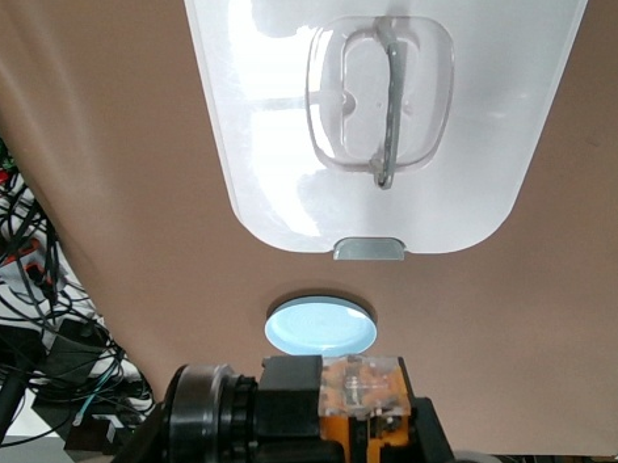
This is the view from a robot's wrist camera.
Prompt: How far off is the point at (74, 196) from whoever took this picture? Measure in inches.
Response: 26.0

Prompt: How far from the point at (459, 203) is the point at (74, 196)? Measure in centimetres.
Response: 49.1

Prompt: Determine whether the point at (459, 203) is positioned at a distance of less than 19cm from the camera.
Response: no

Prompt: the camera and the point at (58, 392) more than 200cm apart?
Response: no

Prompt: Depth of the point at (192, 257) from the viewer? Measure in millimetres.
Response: 747

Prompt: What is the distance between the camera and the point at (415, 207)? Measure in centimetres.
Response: 42.4

